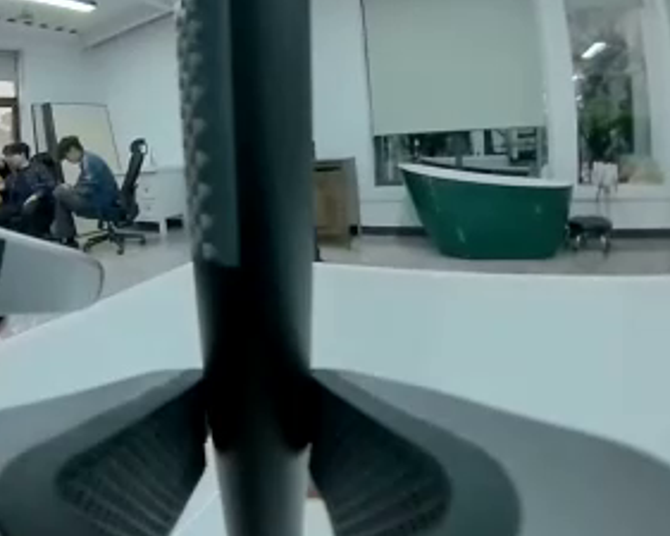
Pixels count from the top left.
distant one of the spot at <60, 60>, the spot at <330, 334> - the spot at <60, 60>
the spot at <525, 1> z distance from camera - 2.4 meters
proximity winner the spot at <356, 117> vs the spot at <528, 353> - the spot at <528, 353>
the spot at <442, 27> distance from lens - 2.6 meters
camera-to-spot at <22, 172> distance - 2.6 meters
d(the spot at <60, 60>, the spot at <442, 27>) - 4.5 meters
